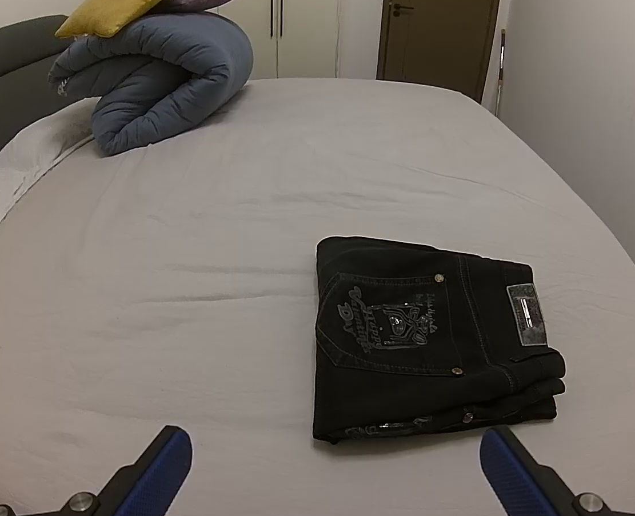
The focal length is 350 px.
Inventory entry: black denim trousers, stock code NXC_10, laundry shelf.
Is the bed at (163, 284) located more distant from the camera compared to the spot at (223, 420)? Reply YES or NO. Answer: YES.
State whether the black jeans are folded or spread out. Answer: Neatly folded
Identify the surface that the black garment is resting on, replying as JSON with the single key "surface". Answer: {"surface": "bed with a pale sheet"}
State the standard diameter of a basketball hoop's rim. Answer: A standard basketball rim is 18 inches (about 46 cm) in diameter.
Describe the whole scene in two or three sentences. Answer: A pair of black jeans with a decorated back pocket lies folded on a bed covered by a pale sheet. A rolled blue-grey quilt with a yellow cushion on top sits at the far left, and white cabinet doors and a brown door are in the background. Two dark gripper fingers with blue pads show at the bottom edge.
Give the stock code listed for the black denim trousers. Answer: NXC_10
